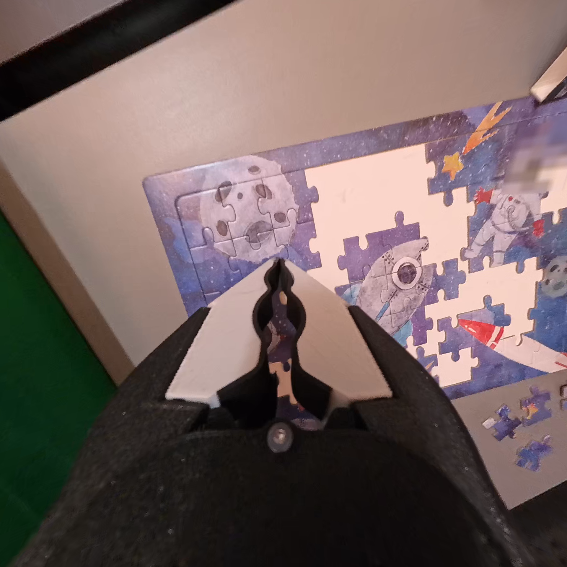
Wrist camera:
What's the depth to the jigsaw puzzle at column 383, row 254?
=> 16.7 cm
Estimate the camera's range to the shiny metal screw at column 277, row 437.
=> 5.2 cm
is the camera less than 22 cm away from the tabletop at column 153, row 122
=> yes
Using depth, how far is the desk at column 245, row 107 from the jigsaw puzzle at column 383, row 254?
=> 12.6 cm
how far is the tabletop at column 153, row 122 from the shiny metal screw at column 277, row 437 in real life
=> 16.5 cm
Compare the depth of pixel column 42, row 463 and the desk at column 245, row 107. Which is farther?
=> the desk at column 245, row 107
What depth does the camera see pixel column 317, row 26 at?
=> 13.2 cm
